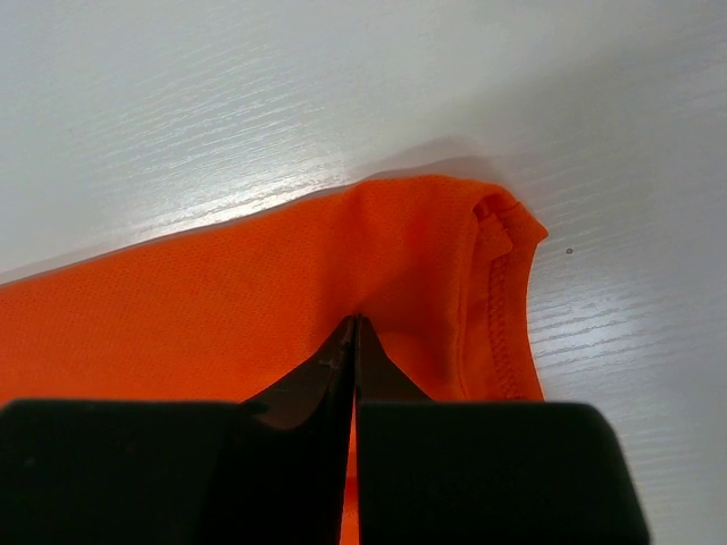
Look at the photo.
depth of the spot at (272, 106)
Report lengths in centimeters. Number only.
13.7
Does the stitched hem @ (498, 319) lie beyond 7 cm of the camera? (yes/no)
yes
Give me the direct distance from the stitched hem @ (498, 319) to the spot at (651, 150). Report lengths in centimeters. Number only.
6.8
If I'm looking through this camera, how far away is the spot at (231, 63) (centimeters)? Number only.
13.4
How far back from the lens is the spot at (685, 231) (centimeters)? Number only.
13.6
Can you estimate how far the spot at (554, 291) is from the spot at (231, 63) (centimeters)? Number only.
12.5
